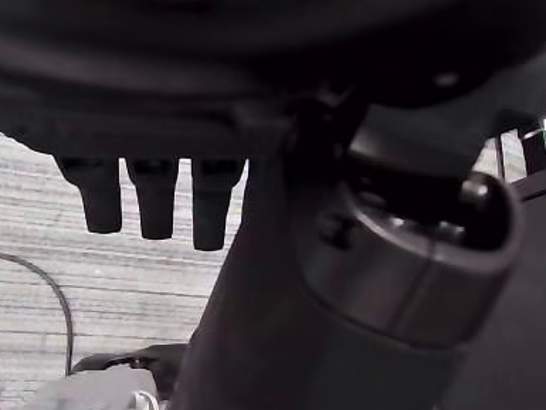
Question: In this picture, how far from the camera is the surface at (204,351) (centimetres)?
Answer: 8.0 cm from the camera.

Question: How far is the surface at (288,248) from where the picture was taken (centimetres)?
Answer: About 6.4 cm.

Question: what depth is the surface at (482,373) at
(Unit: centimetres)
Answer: Close to 39.3 cm.

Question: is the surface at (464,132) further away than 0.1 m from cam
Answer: No

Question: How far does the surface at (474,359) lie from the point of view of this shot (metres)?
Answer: Its depth is about 0.402 m.

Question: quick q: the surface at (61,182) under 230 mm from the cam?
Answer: No

